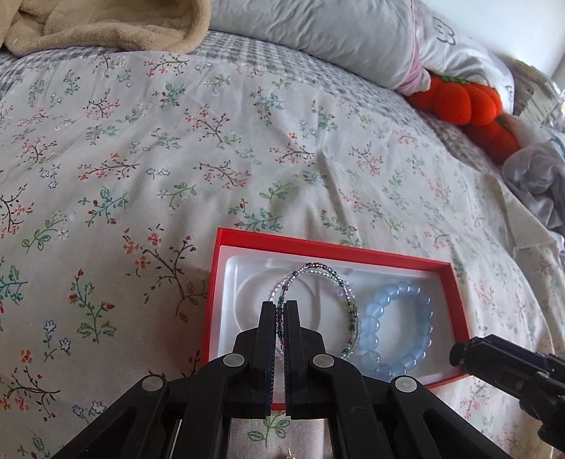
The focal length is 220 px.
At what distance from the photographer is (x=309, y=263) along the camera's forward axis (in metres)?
0.159

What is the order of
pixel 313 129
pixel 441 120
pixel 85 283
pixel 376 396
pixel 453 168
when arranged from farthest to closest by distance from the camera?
pixel 441 120
pixel 453 168
pixel 313 129
pixel 85 283
pixel 376 396

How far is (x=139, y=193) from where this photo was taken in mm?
194

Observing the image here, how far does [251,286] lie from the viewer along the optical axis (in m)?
0.148

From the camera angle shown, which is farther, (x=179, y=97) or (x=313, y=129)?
(x=313, y=129)

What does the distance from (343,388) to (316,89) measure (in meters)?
0.385

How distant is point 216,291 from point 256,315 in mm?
26

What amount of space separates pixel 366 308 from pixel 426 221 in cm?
21.7

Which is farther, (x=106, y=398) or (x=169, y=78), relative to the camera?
(x=169, y=78)

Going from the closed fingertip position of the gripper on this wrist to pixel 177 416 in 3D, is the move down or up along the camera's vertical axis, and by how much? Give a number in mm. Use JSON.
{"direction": "down", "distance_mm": 21}

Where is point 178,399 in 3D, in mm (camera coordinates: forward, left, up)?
(64, 32, -49)

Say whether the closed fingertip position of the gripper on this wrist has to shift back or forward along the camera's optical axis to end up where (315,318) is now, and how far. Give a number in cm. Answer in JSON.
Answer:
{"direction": "forward", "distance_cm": 2.0}

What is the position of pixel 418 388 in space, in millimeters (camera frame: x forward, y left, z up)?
(61, -41, -45)

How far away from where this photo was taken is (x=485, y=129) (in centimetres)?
57.2

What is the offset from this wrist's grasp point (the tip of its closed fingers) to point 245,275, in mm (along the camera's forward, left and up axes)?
(18, 21, 13)

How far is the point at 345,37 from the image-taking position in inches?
17.96

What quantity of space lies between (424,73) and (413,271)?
26.78 inches

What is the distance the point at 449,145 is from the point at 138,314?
71.8 centimetres

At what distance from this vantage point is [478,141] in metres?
0.607

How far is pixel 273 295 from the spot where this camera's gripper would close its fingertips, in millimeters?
19

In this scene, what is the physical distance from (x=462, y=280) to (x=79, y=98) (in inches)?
22.35

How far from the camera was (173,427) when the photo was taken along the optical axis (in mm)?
60

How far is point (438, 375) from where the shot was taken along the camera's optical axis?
0.137m

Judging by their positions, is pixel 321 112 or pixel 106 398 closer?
pixel 106 398

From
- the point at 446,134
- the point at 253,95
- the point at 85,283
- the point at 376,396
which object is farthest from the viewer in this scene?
the point at 446,134

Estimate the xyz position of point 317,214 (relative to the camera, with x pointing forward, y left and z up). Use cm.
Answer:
(24.3, -3.2, 2.2)

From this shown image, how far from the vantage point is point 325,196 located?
26.9 centimetres
